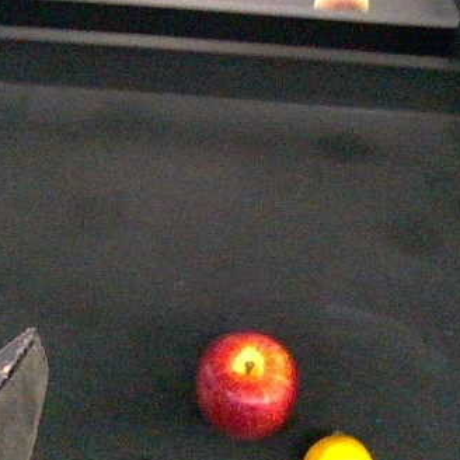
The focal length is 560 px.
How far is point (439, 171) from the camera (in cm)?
65.2
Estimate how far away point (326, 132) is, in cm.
68.8
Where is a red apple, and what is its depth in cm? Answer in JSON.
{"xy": [248, 379], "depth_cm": 41.7}
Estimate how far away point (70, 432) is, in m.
0.438
